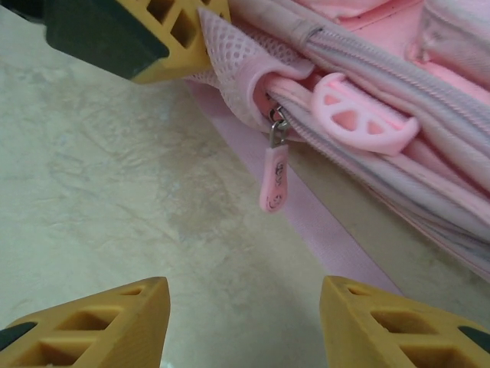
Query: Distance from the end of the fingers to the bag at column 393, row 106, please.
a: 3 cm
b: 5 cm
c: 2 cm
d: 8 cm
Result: d
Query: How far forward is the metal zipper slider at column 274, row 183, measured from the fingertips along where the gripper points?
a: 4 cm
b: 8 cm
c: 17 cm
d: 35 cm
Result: a
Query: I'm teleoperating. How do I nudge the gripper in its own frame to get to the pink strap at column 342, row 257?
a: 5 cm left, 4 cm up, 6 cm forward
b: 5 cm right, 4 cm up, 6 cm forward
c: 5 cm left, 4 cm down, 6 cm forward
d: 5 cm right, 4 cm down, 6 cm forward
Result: d
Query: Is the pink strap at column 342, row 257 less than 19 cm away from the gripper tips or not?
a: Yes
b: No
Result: a
